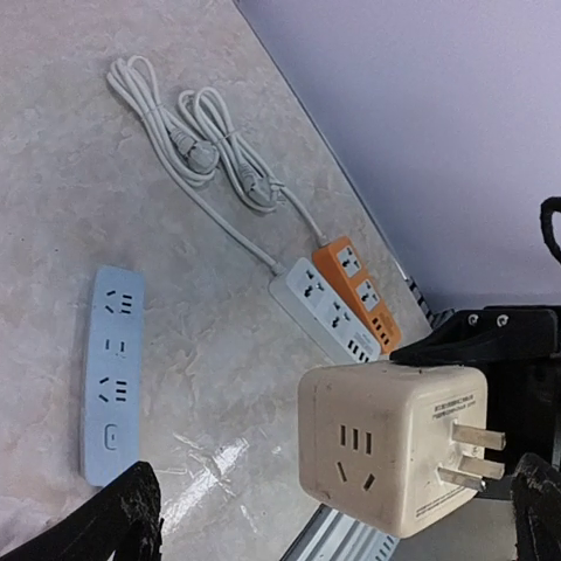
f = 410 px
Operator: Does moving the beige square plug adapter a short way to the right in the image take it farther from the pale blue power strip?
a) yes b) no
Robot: a)
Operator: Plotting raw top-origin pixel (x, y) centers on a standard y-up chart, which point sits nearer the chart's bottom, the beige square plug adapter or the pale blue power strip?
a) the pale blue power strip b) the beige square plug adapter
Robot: a)
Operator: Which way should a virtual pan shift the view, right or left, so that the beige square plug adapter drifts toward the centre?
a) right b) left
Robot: a)
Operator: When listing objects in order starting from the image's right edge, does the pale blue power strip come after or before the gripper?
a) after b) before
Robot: a)
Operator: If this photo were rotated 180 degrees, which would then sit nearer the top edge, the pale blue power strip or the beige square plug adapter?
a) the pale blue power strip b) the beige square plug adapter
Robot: b)
